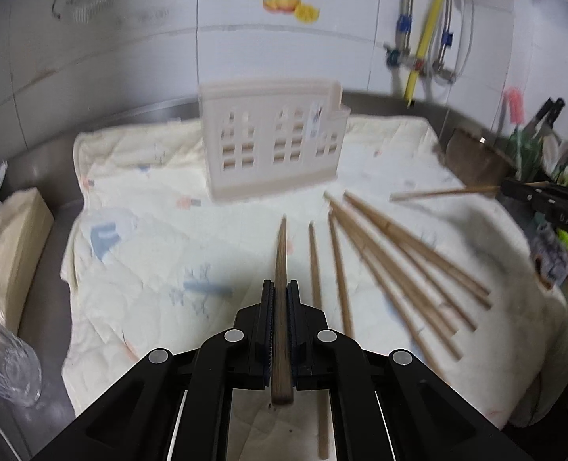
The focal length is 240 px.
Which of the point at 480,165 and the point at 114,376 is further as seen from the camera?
the point at 480,165

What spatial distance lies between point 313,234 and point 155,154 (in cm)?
25.0

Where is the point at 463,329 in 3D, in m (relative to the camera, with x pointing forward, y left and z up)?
(0.184, -0.182, -0.102)

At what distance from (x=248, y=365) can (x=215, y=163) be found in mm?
244

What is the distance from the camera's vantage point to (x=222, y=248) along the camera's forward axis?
25.2cm

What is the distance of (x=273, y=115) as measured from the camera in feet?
0.810

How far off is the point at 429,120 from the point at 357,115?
10.23 inches

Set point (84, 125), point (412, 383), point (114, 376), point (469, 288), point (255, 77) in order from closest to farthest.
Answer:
point (412, 383) < point (114, 376) < point (469, 288) < point (84, 125) < point (255, 77)

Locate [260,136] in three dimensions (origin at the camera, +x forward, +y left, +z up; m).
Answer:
(0.261, 0.027, 0.107)

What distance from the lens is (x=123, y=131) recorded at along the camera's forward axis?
26.5 centimetres

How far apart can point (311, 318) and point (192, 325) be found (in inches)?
5.37

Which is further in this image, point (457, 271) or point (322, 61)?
point (322, 61)

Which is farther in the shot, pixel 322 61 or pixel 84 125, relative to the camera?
pixel 322 61

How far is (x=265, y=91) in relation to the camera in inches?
8.80

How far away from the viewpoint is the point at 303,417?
13.8 centimetres

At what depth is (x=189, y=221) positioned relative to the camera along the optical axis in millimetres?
276

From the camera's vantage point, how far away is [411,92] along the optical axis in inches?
17.44

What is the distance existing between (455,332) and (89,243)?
408mm

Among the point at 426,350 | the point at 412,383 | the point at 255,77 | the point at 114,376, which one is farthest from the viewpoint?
the point at 255,77

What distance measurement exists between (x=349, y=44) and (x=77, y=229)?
1.718 feet

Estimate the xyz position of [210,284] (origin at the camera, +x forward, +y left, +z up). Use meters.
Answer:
(0.218, 0.069, -0.050)

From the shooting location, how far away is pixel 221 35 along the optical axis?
0.268 m

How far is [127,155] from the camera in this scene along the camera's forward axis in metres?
0.287
